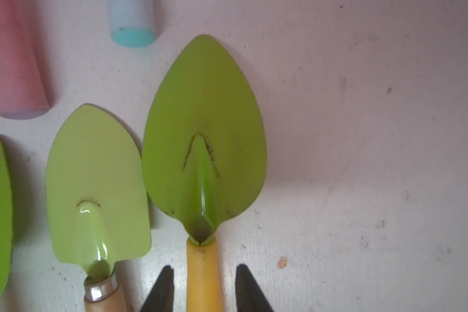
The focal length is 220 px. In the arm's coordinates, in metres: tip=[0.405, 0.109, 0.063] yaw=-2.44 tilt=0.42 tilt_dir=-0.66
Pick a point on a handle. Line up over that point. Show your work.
Handle: at (204, 296)
Going straight down, the gripper lands at: (208, 251)
Gap right in the picture ≈ -0.003 m
Gap up in the picture ≈ -0.026 m
Picture right, in the arm's axes = (cos(yaw), sin(yaw)) = (cos(-2.44), sin(-2.44)) = (-0.764, -0.645)
Picture up, in the arm's axes = (-sin(yaw), cos(yaw)) = (0.645, -0.764)
Move = gap right × picture right + gap up × picture up = -0.003 × (-0.764, -0.645) + (-0.026) × (0.645, -0.764) = (-0.014, 0.022) m
Target = tip + move = (0.405, 0.109) + (-0.014, 0.022) = (0.391, 0.131) m
Distance to move = √((-0.014)² + 0.022²) = 0.026 m
Already lined up (within 0.02 m)? 0.026 ≥ 0.02, so no
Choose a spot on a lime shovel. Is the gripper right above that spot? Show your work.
Lime shovel: at (204, 142)
Going straight down, the gripper lands at: (208, 251)
Gap right in the picture ≈ -0.003 m
Gap up in the picture ≈ 0.055 m
Picture right, in the arm's axes = (cos(yaw), sin(yaw)) = (cos(-2.44), sin(-2.44)) = (-0.764, -0.645)
Picture up, in the arm's axes = (-sin(yaw), cos(yaw)) = (0.645, -0.764)
Move = gap right × picture right + gap up × picture up = -0.003 × (-0.764, -0.645) + 0.055 × (0.645, -0.764) = (0.038, -0.040) m
Target = tip + move = (0.405, 0.109) + (0.038, -0.040) = (0.443, 0.069) m
Distance to move = √(0.038² + (-0.040)²) = 0.055 m
Lined up (within 0.02 m)? 0.055 ≥ 0.02, so no
